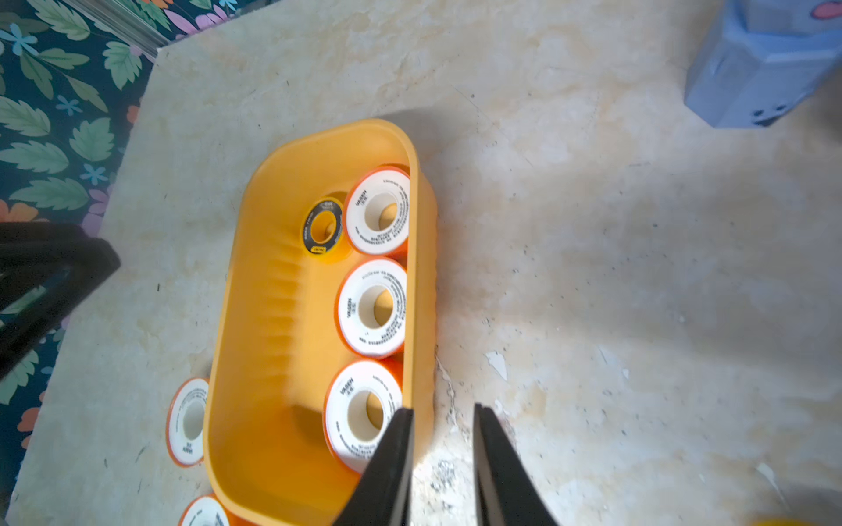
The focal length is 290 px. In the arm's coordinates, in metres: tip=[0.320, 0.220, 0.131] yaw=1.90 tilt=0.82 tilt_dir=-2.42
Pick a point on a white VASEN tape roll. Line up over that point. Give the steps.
White VASEN tape roll: pixel (352, 435)
Going straight down, the gripper lands at: (499, 383)
Error right in the image ≈ -0.099 m
Error up in the image ≈ -0.034 m
Image right, in the arm's axes = (cos(yaw), sin(yaw)) = (cos(1.90), sin(1.90)) = (-0.323, 0.946)
Image up, in the arm's axes = (-sin(yaw), cos(yaw)) = (-0.946, -0.323)
Move = error right * image right + error up * image up = -0.099 * (-0.323, 0.946) + (-0.034) * (-0.946, -0.323) = (0.064, -0.083) m
New position = tip + move = (0.320, 0.220) + (0.064, -0.083) = (0.384, 0.137) m
Length of the move = sqrt(0.064^2 + (-0.083)^2) = 0.105 m
Lined up before the move (within 0.02 m)? 0.105 >= 0.02, so no
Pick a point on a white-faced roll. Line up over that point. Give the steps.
White-faced roll: pixel (378, 198)
Going straight down, the gripper lands at: (499, 383)
Error right in the image ≈ -0.087 m
Error up in the image ≈ 0.134 m
Image right, in the arm's axes = (cos(yaw), sin(yaw)) = (cos(1.90), sin(1.90)) = (-0.323, 0.946)
Image up, in the arm's axes = (-sin(yaw), cos(yaw)) = (-0.946, -0.323)
Move = error right * image right + error up * image up = -0.087 * (-0.323, 0.946) + 0.134 * (-0.946, -0.323) = (-0.099, -0.126) m
New position = tip + move = (0.320, 0.220) + (-0.099, -0.126) = (0.221, 0.094) m
Length of the move = sqrt((-0.099)^2 + (-0.126)^2) = 0.160 m
Lined up before the move (within 0.02 m)? 0.160 >= 0.02, so no
